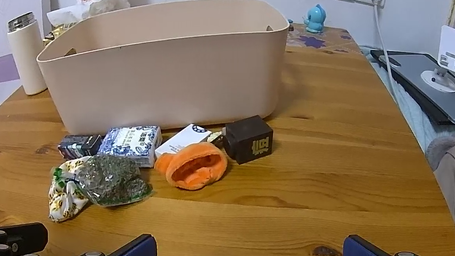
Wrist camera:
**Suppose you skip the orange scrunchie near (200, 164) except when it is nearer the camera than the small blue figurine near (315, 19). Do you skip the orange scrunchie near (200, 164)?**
No

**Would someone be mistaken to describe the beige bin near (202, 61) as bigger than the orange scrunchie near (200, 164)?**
No

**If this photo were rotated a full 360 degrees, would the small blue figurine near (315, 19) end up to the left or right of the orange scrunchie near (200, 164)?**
Right

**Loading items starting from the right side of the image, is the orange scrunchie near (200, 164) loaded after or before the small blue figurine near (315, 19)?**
After

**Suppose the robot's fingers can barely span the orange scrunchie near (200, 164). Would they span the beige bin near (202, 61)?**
No

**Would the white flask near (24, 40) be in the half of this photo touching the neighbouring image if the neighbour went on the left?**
Yes

